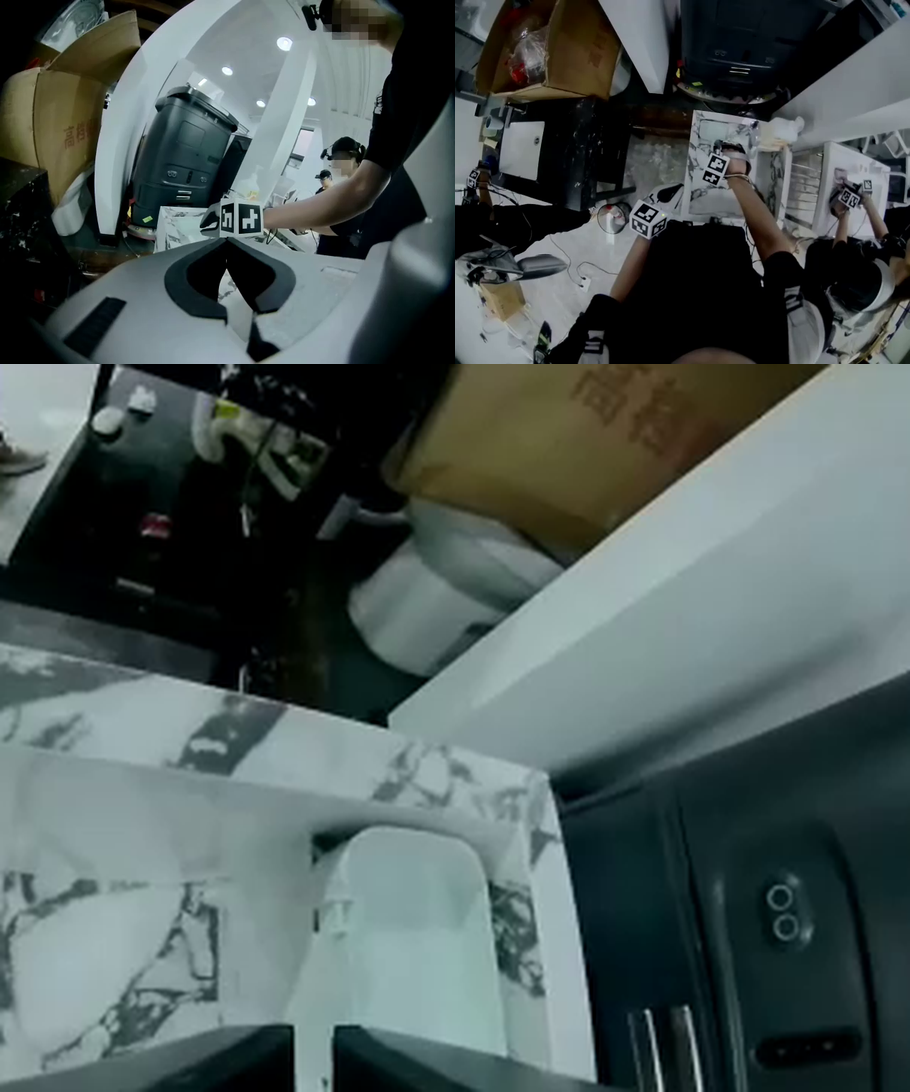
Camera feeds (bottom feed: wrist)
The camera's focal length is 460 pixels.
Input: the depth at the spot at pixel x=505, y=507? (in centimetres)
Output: 60.0
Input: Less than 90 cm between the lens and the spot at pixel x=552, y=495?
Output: yes
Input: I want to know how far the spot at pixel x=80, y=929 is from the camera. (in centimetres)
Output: 17.5
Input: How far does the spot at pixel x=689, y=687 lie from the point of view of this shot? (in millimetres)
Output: 657
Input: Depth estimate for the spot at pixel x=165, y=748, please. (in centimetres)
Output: 10.3
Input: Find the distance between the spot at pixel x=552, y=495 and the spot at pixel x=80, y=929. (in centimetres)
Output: 66.7
